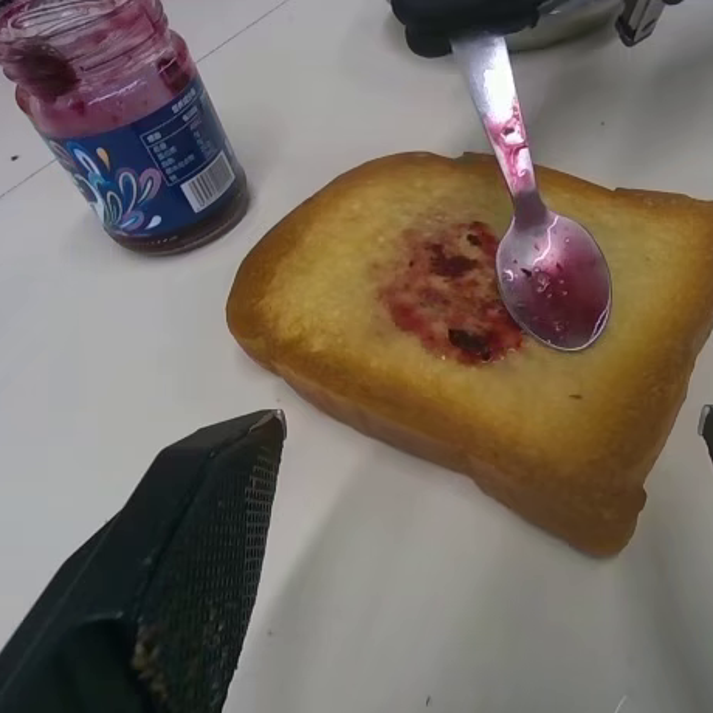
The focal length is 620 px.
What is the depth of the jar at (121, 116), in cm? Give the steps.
Real size ≈ 5.3 cm
Edges: (53, 152), (199, 76)
Size in pixels = √((199 - 53)² + (152 - 76)²) = 165 px
Distance = focal length × real size / size in pixels = 620 × 5.3 / 165 = 19.9 cm
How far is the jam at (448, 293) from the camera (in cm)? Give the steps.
Real size ≈ 3.1 cm
Edges: (387, 309), (495, 282)
Size in pixels = √((495 - 387)² + (309 - 282)²) = 111 px
Distance = focal length × real size / size in pixels = 620 × 3.1 / 111 = 17.3 cm
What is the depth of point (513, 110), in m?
0.164
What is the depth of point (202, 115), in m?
0.208
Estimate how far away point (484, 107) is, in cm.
16.6
